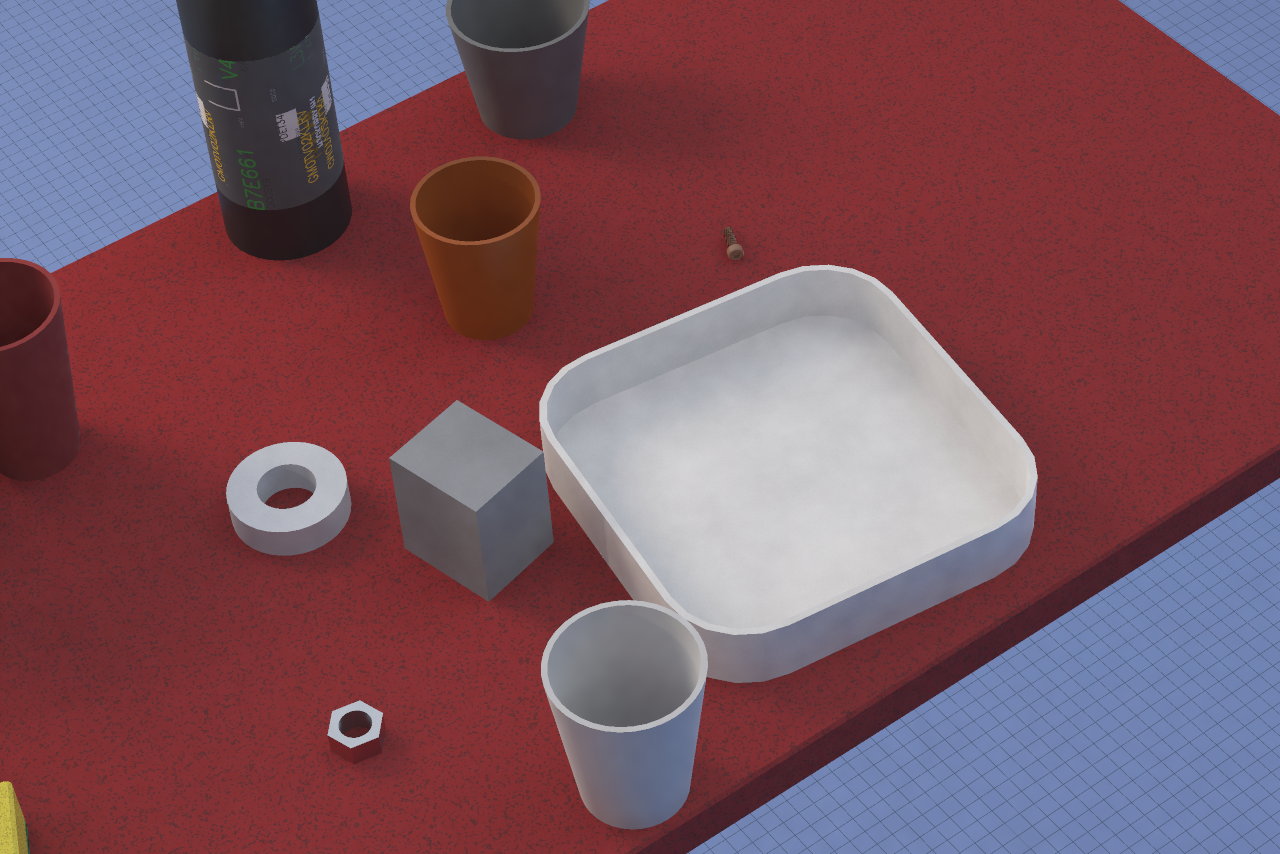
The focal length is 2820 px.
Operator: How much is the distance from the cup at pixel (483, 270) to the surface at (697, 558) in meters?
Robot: 0.21
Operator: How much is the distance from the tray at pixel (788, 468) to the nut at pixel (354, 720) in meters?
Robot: 0.28
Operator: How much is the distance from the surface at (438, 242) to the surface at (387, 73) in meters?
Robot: 1.71
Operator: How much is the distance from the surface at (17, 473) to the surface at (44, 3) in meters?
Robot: 1.91
